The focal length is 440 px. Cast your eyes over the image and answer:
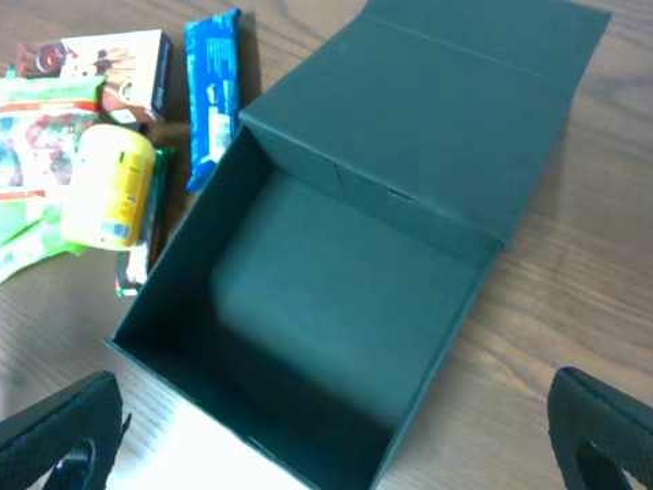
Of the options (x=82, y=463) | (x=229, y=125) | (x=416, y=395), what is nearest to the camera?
(x=82, y=463)

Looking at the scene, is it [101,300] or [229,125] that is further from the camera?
[101,300]

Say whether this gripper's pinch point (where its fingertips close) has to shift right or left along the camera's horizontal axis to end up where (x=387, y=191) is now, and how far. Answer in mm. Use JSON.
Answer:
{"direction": "right", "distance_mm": 40}

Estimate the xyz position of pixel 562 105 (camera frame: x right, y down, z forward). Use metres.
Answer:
(0.186, -0.110, 0.345)

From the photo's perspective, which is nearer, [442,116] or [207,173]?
[442,116]

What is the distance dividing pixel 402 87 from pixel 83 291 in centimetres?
32.9

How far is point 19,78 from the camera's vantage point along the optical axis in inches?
15.65

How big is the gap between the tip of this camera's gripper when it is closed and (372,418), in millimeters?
251

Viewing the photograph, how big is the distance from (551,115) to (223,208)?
26.4 cm

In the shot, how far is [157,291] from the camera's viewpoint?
12.40 inches

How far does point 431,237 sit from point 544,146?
103mm

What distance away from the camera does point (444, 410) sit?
1.051 ft

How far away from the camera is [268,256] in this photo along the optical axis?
1.218ft

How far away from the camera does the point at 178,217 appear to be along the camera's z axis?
0.397 m

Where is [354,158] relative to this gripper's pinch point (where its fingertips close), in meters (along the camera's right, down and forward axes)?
(0.019, -0.093, 0.203)

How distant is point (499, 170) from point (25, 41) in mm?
520

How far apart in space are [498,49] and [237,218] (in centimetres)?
26.6

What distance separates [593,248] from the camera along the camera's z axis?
326 mm

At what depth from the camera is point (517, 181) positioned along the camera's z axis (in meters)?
0.290

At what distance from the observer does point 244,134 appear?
1.067ft

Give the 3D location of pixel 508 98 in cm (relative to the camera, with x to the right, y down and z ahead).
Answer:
(14.3, -11.5, 34.5)

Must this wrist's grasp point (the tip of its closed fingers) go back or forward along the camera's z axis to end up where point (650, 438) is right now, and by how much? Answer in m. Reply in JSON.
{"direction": "back", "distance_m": 0.031}

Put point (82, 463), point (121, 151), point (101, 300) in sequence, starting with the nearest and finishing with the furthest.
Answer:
point (82, 463) → point (121, 151) → point (101, 300)

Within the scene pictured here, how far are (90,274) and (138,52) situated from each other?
0.662ft

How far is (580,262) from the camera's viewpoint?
32.6 cm

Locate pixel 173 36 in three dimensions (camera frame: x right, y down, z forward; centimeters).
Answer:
(-15.6, -21.4, 44.8)

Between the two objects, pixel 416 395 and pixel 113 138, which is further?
pixel 113 138
